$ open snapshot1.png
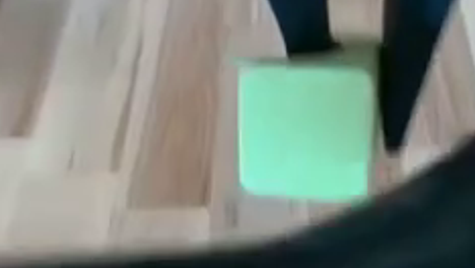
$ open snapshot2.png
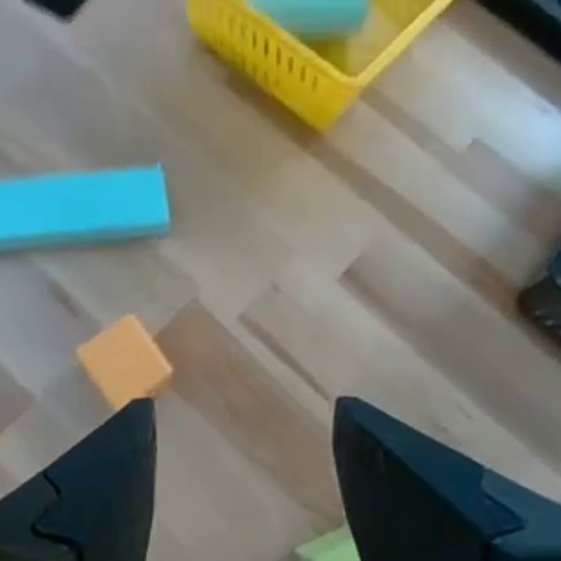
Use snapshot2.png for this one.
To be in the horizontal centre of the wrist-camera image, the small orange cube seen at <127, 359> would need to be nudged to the right.
